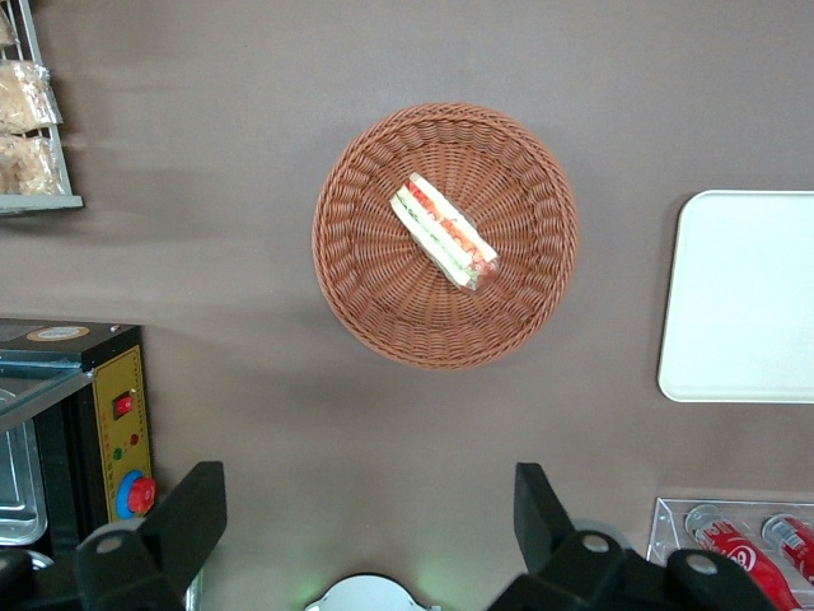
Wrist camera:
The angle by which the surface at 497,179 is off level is 2 degrees.
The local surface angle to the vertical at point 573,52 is 90 degrees.
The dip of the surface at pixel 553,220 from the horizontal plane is 63 degrees.
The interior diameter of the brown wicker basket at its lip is 27.3 cm.
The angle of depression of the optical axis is 77 degrees.
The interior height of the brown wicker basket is 4.5 cm.
